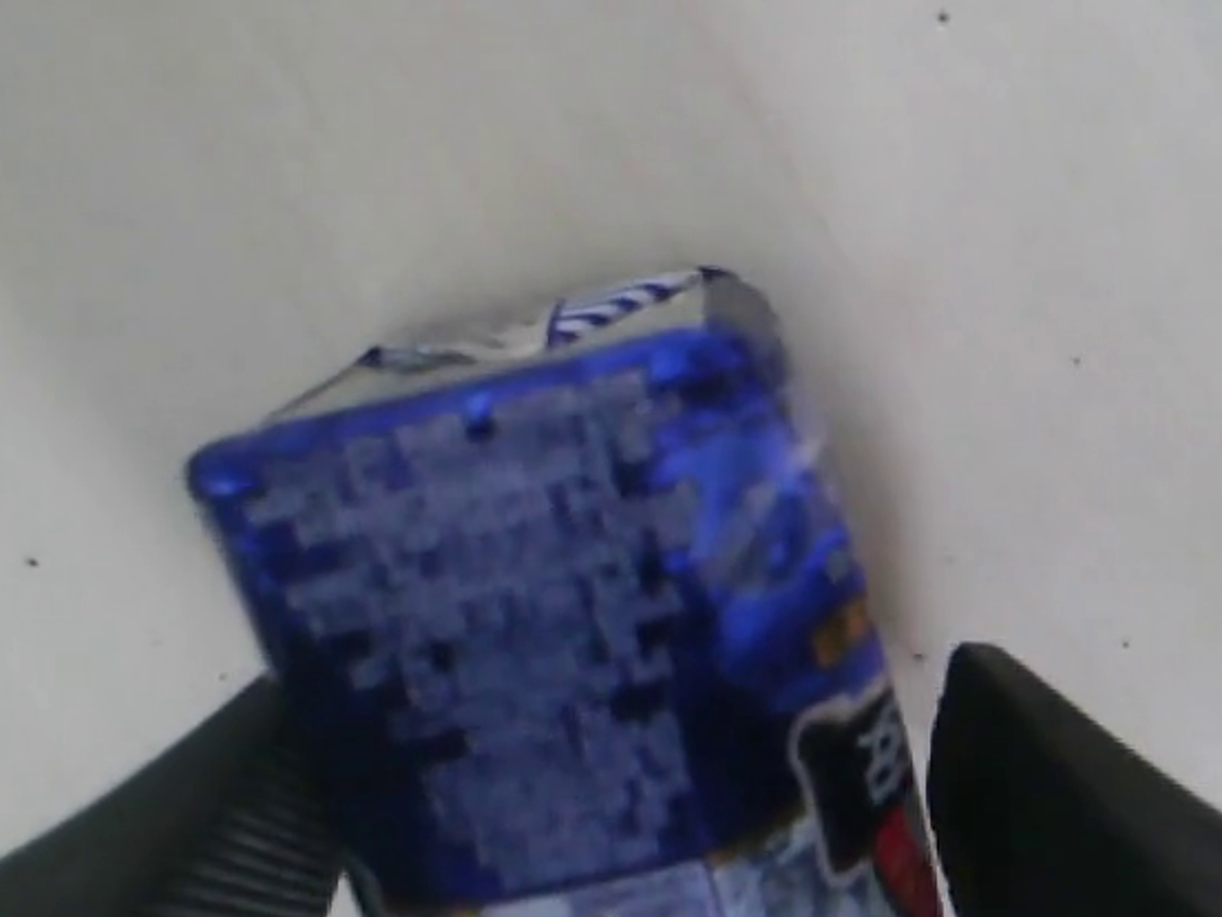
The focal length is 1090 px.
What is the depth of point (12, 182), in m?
0.116
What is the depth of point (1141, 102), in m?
0.113
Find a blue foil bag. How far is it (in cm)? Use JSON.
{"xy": [540, 549], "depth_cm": 7.6}
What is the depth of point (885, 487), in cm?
12.4
